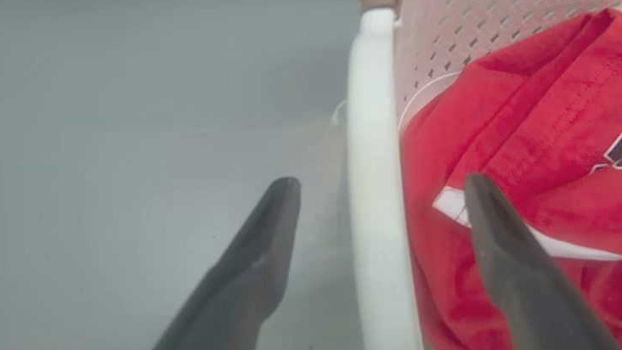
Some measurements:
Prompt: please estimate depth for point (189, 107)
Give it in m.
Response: 0.330 m

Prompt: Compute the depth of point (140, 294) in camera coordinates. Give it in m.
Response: 0.317 m

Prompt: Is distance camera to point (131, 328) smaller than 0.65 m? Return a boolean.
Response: true

